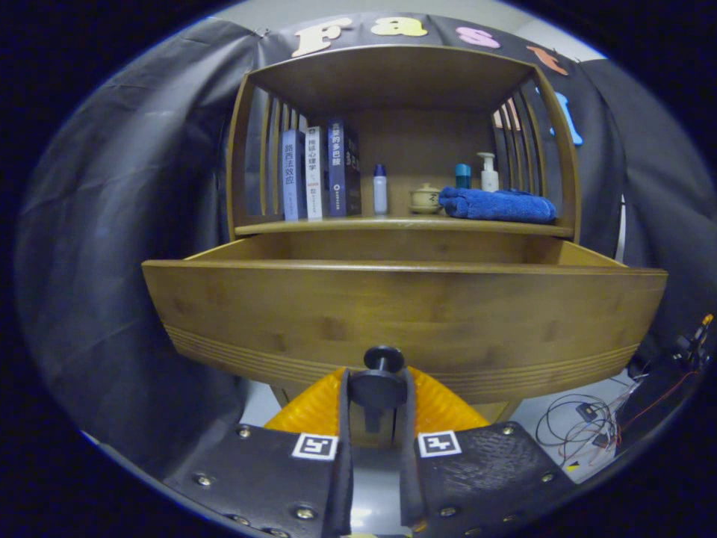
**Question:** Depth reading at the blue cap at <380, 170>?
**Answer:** roughly 53.4 cm

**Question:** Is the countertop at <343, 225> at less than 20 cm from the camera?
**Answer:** no

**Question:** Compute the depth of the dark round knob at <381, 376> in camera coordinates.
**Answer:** roughly 11.4 cm

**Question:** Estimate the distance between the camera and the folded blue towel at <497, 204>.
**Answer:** roughly 31.1 cm

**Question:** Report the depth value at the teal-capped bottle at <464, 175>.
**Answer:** roughly 49.0 cm

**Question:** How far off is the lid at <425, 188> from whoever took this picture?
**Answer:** roughly 51.8 cm

